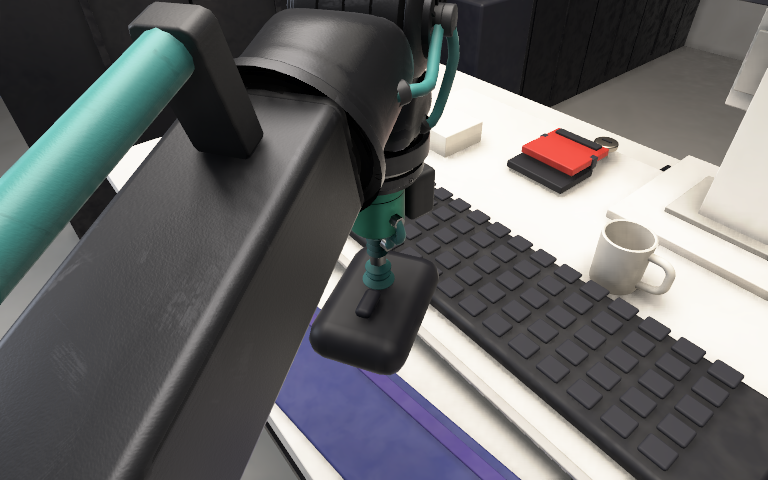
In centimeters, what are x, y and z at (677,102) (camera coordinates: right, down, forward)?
(168.4, -78.9, 284.3)

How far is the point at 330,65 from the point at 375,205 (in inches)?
5.43

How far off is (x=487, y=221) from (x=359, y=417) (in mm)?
360

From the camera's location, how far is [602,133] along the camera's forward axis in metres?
1.069

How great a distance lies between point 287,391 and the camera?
0.592 metres

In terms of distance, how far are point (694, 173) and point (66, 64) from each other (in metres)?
1.467

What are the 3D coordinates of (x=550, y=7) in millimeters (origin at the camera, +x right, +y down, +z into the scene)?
(803, -1122, 2390)

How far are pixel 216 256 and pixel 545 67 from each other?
278.4cm

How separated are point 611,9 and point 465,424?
9.399 ft

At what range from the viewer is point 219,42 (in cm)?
13.5

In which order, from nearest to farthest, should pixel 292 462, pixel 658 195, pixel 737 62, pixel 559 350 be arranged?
pixel 559 350
pixel 658 195
pixel 292 462
pixel 737 62

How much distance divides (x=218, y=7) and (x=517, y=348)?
1.347 metres

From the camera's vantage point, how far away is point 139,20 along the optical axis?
129 millimetres

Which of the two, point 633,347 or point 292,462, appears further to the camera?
point 292,462

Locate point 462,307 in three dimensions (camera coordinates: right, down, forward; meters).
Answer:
(0.099, 0.085, 0.627)

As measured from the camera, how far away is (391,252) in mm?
409

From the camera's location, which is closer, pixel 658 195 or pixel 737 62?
pixel 658 195

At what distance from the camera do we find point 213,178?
158 mm

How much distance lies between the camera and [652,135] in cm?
255.8

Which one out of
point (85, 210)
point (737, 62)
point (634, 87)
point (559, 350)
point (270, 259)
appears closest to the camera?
point (270, 259)

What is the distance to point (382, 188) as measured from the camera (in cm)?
29.3

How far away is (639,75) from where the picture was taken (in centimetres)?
315.1

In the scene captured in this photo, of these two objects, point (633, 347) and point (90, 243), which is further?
point (633, 347)
